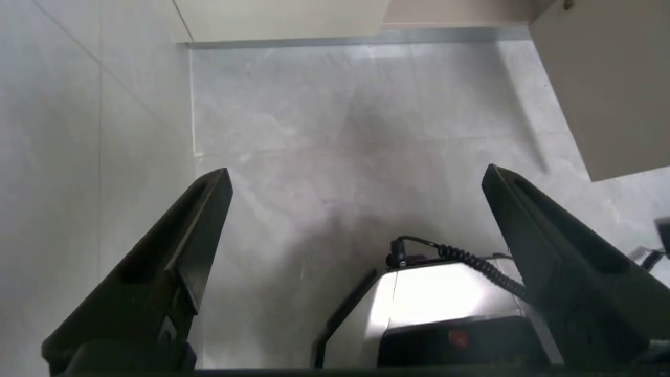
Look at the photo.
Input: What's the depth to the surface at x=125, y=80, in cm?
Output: Approx. 46.8 cm.
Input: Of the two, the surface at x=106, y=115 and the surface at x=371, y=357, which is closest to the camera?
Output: The surface at x=106, y=115.
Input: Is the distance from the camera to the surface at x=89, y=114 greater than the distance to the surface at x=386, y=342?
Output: No.
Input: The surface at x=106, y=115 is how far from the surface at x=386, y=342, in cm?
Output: Approx. 50.3 cm.
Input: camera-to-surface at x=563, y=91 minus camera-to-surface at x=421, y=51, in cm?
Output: Approx. -11.9 cm.
